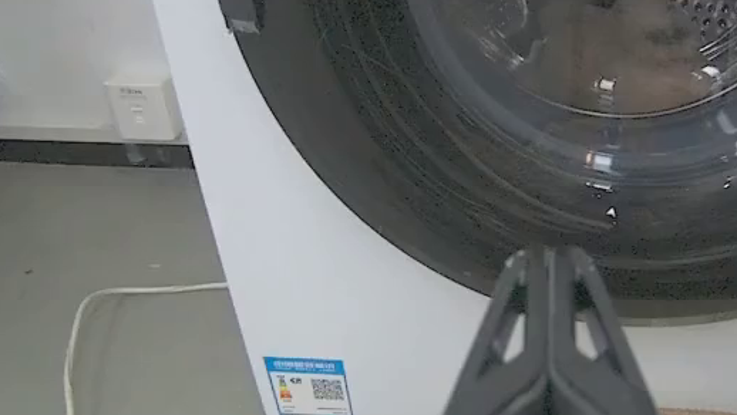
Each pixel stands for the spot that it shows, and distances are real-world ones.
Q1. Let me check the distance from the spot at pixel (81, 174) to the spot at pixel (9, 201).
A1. around 4.2 in

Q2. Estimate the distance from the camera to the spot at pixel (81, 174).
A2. around 50.4 in

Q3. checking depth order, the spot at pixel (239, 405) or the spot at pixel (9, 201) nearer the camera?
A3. the spot at pixel (239, 405)

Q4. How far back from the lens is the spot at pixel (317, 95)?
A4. around 17.6 in

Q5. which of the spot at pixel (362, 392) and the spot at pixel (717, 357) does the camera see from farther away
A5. the spot at pixel (362, 392)

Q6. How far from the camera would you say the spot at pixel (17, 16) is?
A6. around 46.7 in

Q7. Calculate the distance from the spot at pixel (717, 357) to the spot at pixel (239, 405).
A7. around 19.5 in

